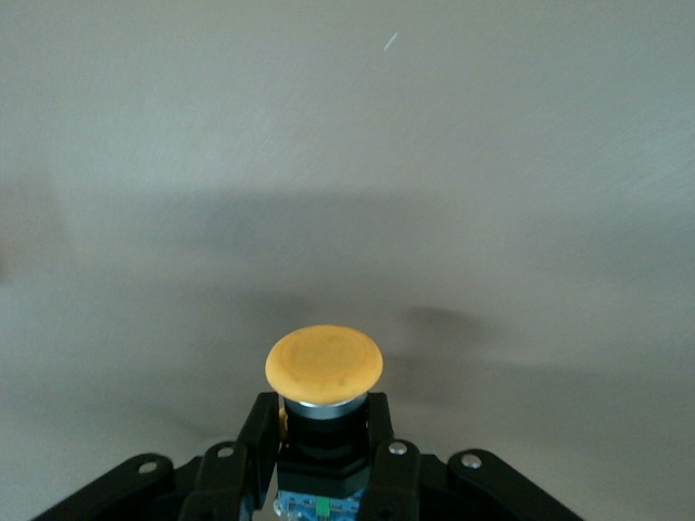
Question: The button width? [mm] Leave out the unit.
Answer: 40

